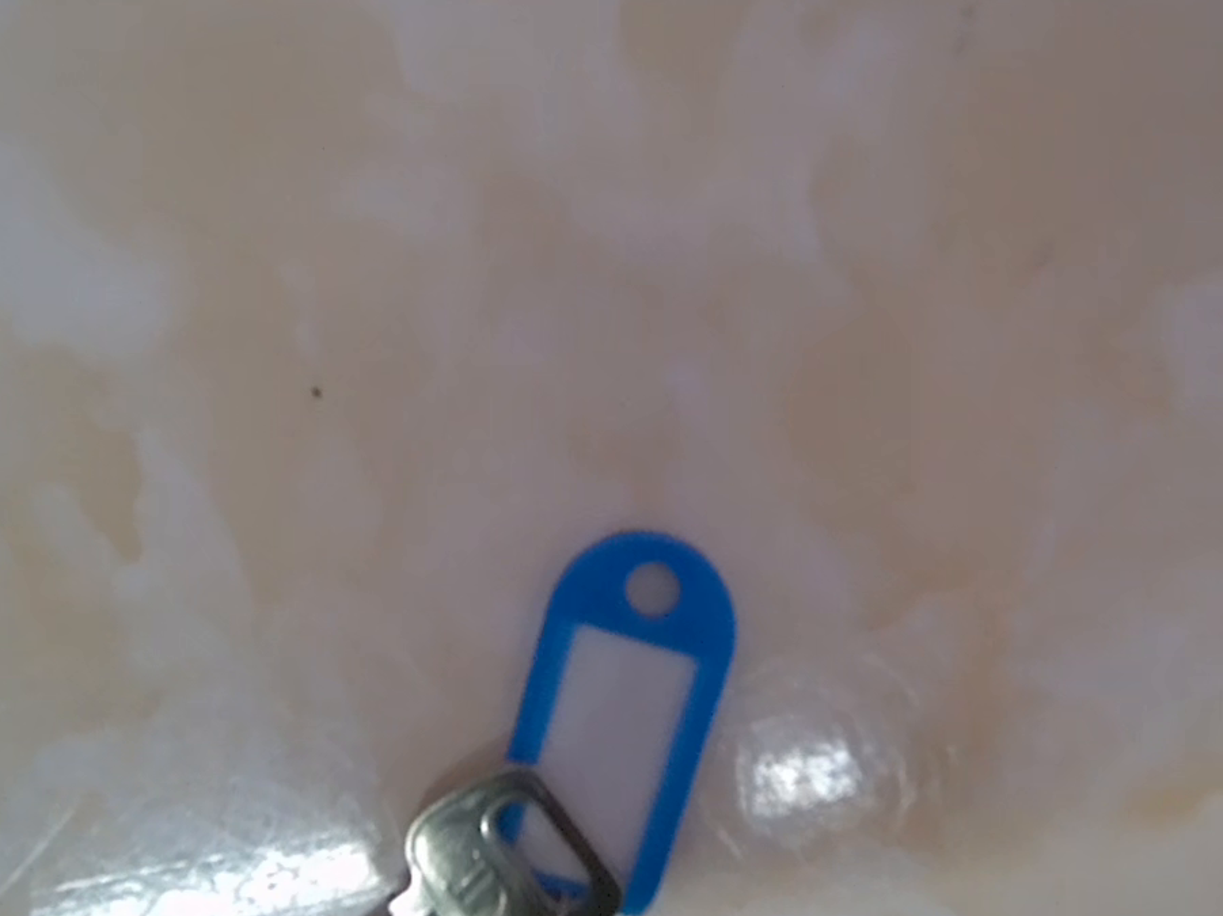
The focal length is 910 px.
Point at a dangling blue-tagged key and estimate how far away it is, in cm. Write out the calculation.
Pixel: (635, 631)
Edge pixels: (523, 696), (703, 751)
Apparent span = √((703 − 523)² + (751 − 696)²) = 188 px
Real span ≈ 2.2 cm
Distance from the camera = focal length × real span ÷ apparent span = 910 × 2.2 ÷ 188 = 10.6 cm
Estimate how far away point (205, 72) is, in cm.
9.3
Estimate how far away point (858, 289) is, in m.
0.10
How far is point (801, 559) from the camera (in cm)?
10.6
